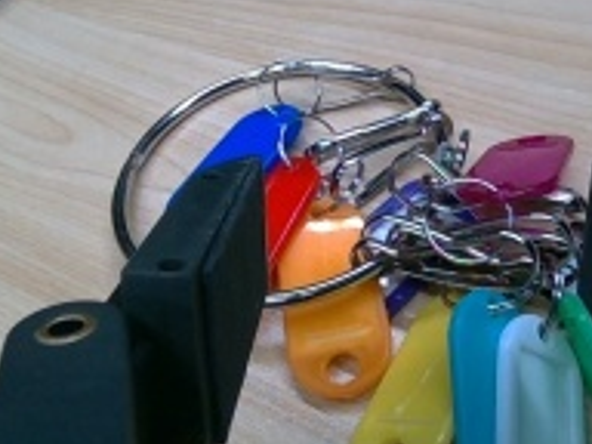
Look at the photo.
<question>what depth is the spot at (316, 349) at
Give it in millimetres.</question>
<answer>around 138 millimetres</answer>
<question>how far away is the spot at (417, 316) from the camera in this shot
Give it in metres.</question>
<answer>around 0.140 metres</answer>
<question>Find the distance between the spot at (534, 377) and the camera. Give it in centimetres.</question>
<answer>around 11.6 centimetres</answer>
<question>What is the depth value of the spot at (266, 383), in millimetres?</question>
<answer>around 141 millimetres</answer>
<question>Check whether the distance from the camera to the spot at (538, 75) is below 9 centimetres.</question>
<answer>no</answer>
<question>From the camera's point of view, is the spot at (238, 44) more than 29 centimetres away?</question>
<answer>no</answer>
